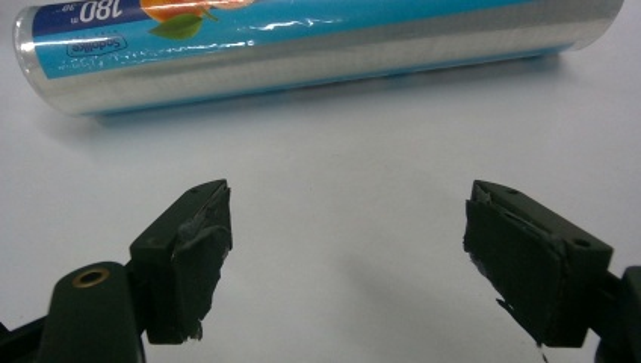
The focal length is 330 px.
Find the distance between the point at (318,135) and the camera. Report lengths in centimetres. 18.5 cm
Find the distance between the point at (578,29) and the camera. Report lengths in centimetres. 17.4 cm
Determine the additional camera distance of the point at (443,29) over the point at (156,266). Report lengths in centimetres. 10.1 cm
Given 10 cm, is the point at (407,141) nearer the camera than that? No
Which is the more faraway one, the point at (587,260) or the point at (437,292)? The point at (437,292)
